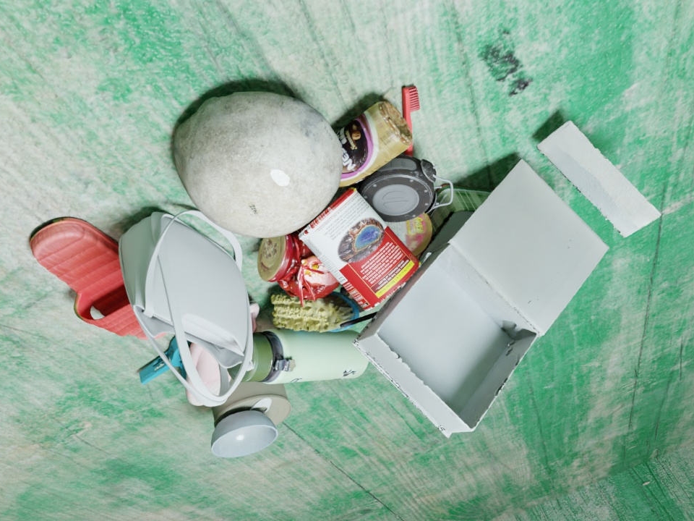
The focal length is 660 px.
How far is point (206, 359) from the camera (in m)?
0.932
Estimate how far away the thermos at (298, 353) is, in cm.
95.0
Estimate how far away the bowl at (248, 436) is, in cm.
104.5
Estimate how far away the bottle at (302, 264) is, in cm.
83.4
